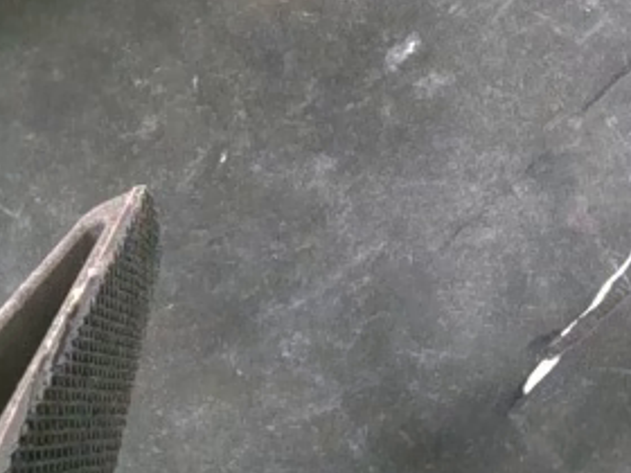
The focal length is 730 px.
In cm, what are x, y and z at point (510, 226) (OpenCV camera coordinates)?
(7.1, -0.4, 25.8)

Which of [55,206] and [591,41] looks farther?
[591,41]

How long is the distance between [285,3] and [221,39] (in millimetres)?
26

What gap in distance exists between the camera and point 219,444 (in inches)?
9.48

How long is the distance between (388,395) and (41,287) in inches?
6.70

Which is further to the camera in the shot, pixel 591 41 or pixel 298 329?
pixel 591 41

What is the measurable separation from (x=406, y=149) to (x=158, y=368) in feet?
0.367

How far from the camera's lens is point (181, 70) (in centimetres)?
25.0

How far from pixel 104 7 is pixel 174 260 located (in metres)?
0.088

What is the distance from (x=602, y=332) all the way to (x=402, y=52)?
0.125 m

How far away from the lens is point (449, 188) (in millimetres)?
257

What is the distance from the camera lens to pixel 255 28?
0.254m

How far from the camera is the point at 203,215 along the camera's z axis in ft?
0.810

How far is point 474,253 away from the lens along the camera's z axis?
25.6 centimetres

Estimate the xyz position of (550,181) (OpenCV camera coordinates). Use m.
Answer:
(0.087, -0.020, 0.262)

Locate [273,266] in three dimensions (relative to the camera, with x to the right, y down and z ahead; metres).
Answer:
(-0.013, 0.010, 0.248)

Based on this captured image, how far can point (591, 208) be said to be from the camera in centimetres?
26.2

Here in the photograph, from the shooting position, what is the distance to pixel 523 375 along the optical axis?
25.4 cm

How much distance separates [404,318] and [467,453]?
0.052 meters

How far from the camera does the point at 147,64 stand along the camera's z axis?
24.8 centimetres
